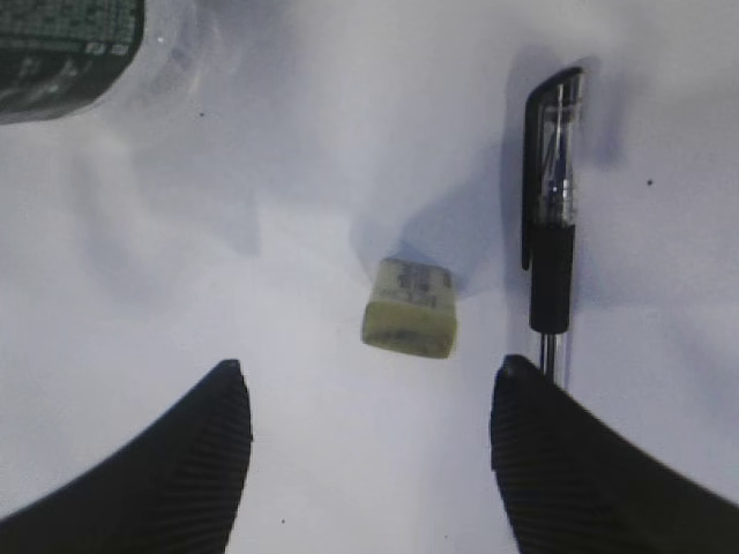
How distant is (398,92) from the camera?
0.483ft

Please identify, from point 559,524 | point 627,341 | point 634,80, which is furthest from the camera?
point 627,341

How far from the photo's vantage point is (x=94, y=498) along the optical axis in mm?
71

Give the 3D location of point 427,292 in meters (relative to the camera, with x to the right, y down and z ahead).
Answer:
(0.014, 0.010, 0.143)

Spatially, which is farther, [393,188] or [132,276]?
[132,276]

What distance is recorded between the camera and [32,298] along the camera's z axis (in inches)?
7.25

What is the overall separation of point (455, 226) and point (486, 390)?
0.052 meters

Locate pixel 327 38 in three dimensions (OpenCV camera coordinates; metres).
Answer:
(-0.011, -0.055, 0.145)

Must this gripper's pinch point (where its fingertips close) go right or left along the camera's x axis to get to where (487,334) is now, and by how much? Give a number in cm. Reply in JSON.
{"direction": "right", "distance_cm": 3.5}

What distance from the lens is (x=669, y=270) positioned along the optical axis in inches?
6.02

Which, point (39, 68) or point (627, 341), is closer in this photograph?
point (39, 68)

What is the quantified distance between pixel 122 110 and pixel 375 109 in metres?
0.071

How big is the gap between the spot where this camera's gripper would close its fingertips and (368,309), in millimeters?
18

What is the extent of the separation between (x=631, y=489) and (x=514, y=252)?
0.296 feet

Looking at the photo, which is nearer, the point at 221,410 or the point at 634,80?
the point at 221,410

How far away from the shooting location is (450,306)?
0.457 ft

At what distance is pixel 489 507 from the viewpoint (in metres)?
0.185

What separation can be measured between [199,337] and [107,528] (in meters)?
0.119

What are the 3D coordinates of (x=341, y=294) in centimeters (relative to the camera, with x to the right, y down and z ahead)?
(-0.9, 1.2, 16.8)

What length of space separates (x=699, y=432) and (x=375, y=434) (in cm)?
9.6

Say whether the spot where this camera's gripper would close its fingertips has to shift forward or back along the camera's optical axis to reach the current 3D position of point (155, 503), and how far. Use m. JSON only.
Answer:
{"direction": "back", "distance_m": 0.050}

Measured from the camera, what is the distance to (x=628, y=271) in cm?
15.4

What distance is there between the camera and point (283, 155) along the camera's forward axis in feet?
0.515

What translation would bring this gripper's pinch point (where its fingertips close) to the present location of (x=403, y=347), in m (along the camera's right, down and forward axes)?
(0.009, -0.003, 0.014)

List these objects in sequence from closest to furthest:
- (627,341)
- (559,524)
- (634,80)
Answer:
(559,524) < (634,80) < (627,341)

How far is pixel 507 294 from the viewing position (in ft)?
0.527

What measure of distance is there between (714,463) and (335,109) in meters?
0.151
